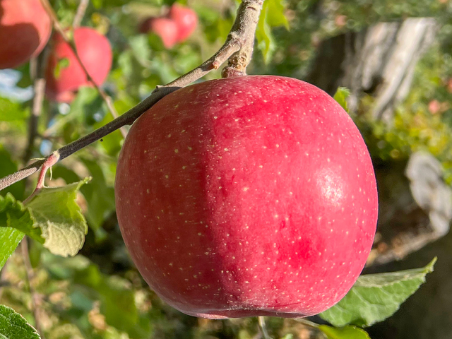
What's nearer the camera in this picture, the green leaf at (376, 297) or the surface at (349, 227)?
the surface at (349, 227)

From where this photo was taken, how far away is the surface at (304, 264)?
20.6 cm

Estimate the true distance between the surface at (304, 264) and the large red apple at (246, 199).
2.7 cm

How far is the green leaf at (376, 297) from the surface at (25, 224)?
13.6 cm

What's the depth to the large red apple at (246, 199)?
20.0 cm

